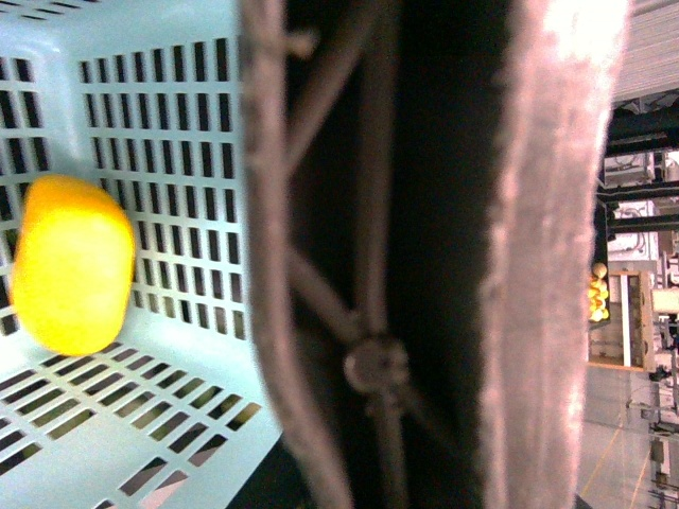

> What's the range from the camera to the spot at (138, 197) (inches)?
11 inches
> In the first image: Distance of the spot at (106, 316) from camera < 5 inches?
no
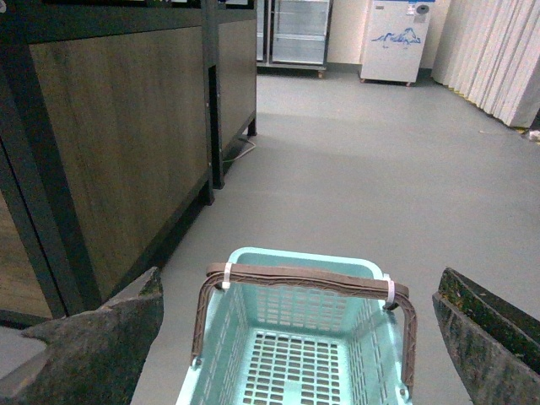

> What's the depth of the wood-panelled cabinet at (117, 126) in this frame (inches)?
24 inches
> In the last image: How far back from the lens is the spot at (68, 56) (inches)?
18 inches
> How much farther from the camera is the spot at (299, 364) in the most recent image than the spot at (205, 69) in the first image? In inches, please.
16 inches
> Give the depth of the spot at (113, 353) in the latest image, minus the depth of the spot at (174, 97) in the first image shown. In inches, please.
-7 inches
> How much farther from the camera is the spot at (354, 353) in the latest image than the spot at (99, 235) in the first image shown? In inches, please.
15 inches
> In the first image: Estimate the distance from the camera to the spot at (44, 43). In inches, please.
10 inches
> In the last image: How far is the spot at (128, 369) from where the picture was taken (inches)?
3 inches
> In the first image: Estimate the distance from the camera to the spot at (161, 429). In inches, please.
9 inches
